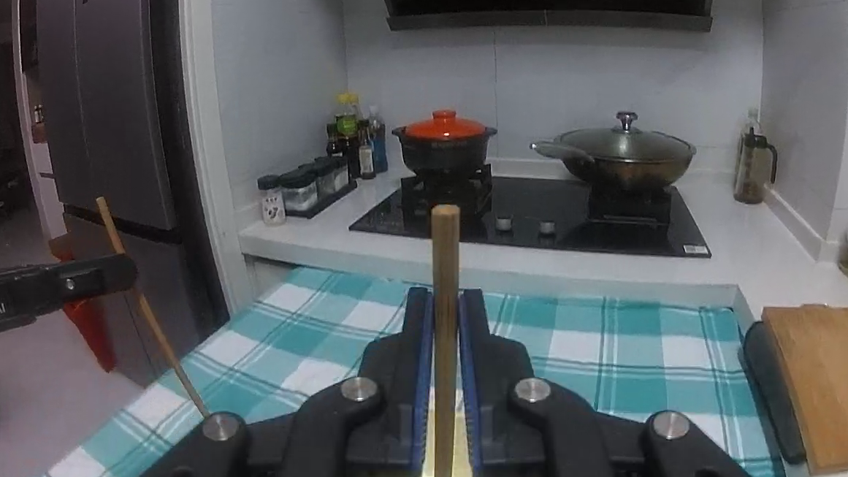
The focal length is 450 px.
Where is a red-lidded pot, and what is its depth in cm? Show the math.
Location: (448, 145)
Edge pixels: (398, 138), (486, 145)
Size in pixels = sqrt((486 - 398)^2 + (145 - 138)^2) = 88 px
Physical size ≈ 20.3 cm
Depth = focal length * physical size / size in pixels = 450 * 20.3 / 88 = 103.8 cm
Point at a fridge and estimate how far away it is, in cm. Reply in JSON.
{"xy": [94, 30], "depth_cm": 89.3}
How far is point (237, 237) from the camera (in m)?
0.939
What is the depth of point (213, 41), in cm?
82.6
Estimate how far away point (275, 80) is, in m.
1.040
